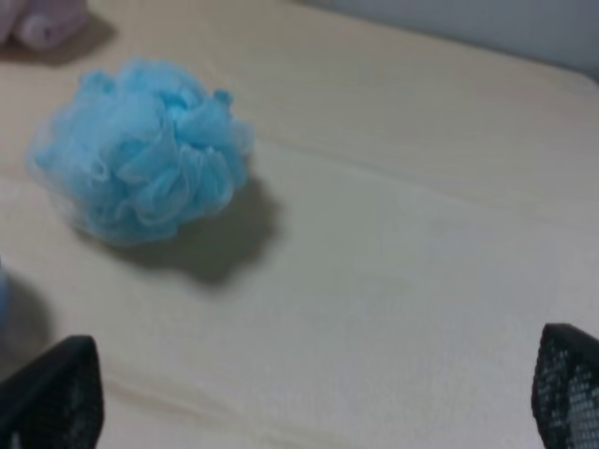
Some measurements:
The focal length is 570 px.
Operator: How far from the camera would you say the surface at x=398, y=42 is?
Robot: 0.667m
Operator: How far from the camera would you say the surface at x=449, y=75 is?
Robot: 0.653m
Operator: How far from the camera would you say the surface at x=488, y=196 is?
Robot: 0.558m
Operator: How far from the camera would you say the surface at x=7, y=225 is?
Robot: 0.437m
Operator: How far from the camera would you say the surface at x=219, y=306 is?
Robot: 0.435m
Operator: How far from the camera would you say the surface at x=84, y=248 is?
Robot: 0.440m
